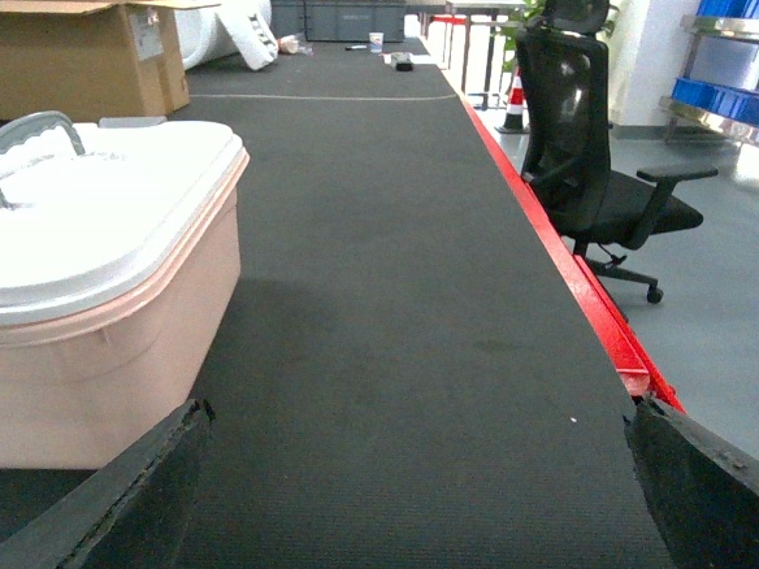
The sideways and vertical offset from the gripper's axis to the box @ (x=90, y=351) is 159 mm to the left and 93 mm down.
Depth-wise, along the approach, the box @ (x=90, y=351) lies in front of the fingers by 145 mm.
